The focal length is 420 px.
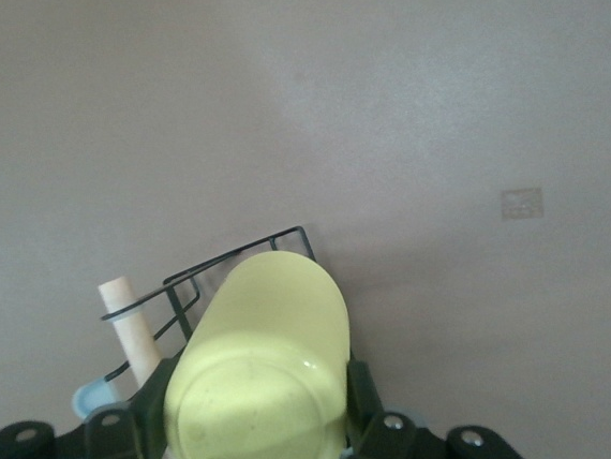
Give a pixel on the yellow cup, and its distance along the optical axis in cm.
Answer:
(265, 378), 12.3 cm

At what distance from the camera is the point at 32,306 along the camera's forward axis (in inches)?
15.27

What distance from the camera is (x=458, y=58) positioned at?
0.316 metres

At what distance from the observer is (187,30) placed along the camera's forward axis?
342 millimetres

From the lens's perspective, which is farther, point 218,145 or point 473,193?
point 218,145

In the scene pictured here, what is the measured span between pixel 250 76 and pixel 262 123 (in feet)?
0.130

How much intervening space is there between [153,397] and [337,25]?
30.0cm

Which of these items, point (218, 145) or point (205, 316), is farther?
point (218, 145)

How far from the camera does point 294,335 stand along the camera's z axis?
13.0 cm

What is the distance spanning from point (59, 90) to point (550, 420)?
500 mm

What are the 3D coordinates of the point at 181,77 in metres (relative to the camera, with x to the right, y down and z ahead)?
(-0.105, -0.128, 0.347)

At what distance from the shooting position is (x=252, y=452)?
0.414ft

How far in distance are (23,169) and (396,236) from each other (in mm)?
343

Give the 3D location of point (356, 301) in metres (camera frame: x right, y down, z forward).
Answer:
(0.042, 0.060, 0.345)

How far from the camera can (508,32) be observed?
0.310m

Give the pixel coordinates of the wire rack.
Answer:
(270, 238)

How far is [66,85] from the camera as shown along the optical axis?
1.185 feet

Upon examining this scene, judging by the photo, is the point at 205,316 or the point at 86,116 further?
the point at 86,116

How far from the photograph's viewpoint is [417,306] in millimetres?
339
